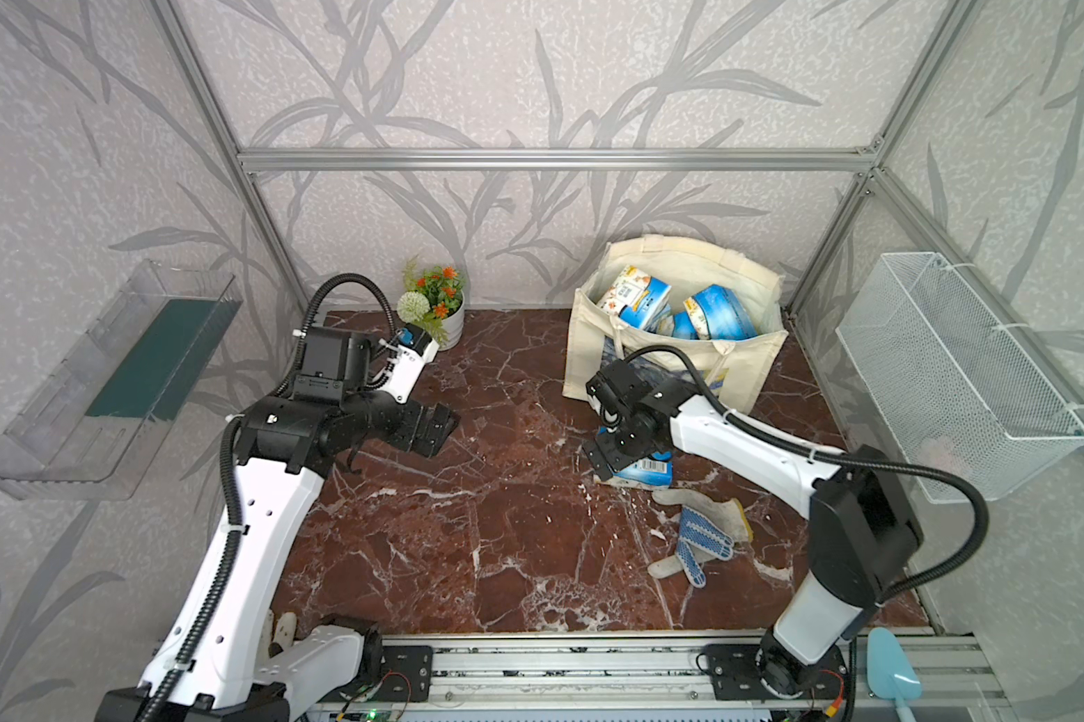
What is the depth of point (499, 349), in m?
1.154
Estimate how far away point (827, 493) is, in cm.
46.4
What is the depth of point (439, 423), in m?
0.627
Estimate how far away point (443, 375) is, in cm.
110.7
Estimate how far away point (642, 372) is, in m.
0.906
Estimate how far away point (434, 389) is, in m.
1.088
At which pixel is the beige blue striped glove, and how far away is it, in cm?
(714, 528), 87.1 cm
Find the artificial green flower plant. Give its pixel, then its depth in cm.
(429, 298), 105.5 cm
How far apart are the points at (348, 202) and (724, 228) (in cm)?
79.8
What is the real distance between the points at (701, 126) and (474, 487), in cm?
78.4
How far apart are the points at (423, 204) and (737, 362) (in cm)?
68.3
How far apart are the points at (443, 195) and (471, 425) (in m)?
0.470
